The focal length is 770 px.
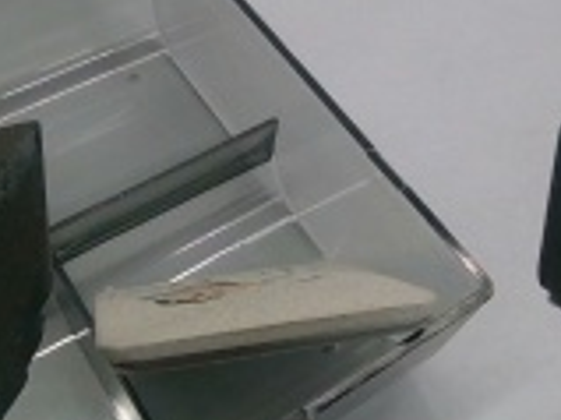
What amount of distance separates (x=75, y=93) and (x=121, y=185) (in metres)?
0.031

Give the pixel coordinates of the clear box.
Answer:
[319,118]

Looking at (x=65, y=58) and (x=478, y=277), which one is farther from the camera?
(x=65, y=58)

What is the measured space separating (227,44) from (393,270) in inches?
2.59

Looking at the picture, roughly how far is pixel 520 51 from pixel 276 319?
0.147 metres

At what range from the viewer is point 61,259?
0.545ft

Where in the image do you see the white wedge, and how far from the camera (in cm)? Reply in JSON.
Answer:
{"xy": [266, 312], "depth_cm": 13.1}

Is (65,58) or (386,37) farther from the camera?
(386,37)

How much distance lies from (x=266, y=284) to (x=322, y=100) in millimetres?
42

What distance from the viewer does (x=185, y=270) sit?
18.3 centimetres

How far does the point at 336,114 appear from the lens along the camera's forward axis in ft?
0.515

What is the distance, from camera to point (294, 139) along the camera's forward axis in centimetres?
17.6

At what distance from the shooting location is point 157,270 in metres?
0.181

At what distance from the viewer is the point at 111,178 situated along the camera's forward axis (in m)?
0.193

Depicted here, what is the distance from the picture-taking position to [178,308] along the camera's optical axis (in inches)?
5.28

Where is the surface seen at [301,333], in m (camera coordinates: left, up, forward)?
(-0.003, -0.021, 0.131)

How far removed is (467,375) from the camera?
18.1 centimetres

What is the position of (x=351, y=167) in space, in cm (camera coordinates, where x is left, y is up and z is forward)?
(-1.4, 0.9, 16.1)

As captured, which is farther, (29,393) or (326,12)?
(326,12)
